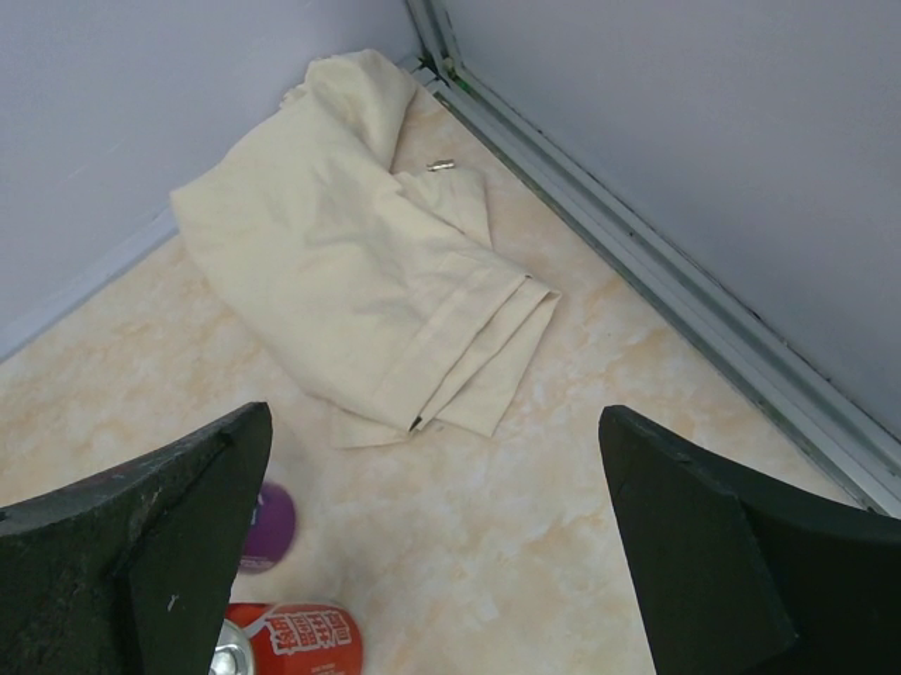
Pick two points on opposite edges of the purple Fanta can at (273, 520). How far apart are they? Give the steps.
Actual span ≈ 5.7 cm
Edges: (260, 571), (283, 488)
Span in the image = √((283 - 260)² + (571 - 488)²) = 86 px
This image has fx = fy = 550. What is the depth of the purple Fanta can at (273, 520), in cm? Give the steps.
Distance = focal length · actual span / span in the image = 550 · 5.7 / 86 = 36.5 cm
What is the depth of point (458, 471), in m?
0.376
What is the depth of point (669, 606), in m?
0.107
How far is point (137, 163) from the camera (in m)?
0.528
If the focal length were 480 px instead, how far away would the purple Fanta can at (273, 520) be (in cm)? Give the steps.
Distance = focal length · actual span / span in the image = 480 · 5.7 / 86 = 31.8 cm
